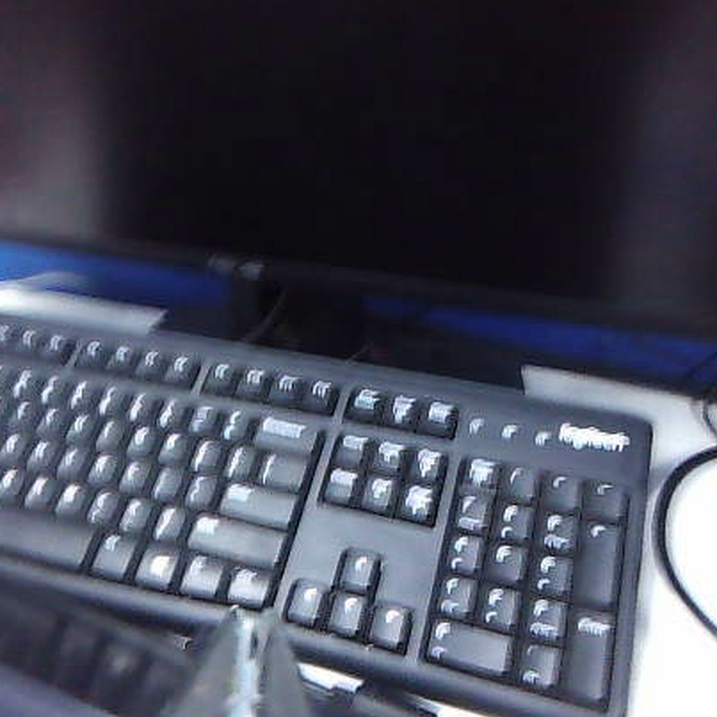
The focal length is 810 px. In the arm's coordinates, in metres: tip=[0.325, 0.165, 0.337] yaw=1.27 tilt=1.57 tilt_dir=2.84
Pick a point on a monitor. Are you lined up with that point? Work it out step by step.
Monitor: pixel (591, 104)
Spot straight below the gripper: below the picture
Error right in the picture ≈ 0.095 m
Error up in the picture ≈ 0.214 m
Picture right, in the arm's axes = (cos(yaw), sin(yaw)) = (cos(1.27), sin(1.27)) = (0.296, 0.955)
Picture up, in the arm's axes = (-sin(yaw), cos(yaw)) = (-0.955, 0.296)
Move = error right * picture right + error up * picture up = 0.095 * (0.296, 0.955) + 0.214 * (-0.955, 0.296) = (-0.176, 0.154) m
Goal = tip + move = (0.325, 0.165) + (-0.176, 0.154) = (0.149, 0.319) m
Length of the move = sqrt((-0.176)^2 + 0.154^2) = 0.234 m
Lined up (within 0.02 m)? 0.234 >= 0.02, so no
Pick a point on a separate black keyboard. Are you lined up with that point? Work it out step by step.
Separate black keyboard: pixel (436, 527)
Spot straight below the gripper: below the picture
Error right in the picture ≈ 0.038 m
Error up in the picture ≈ 0.207 m
Picture right, in the arm's axes = (cos(yaw), sin(yaw)) = (cos(1.27), sin(1.27)) = (0.296, 0.955)
Picture up, in the arm's axes = (-sin(yaw), cos(yaw)) = (-0.955, 0.296)
Move = error right * picture right + error up * picture up = 0.038 * (0.296, 0.955) + 0.207 * (-0.955, 0.296) = (-0.186, 0.098) m
Goal = tip + move = (0.325, 0.165) + (-0.186, 0.098) = (0.139, 0.263) m
Length of the move = sqrt((-0.186)^2 + 0.098^2) = 0.210 m
Lined up (within 0.02 m)? 0.210 >= 0.02, so no
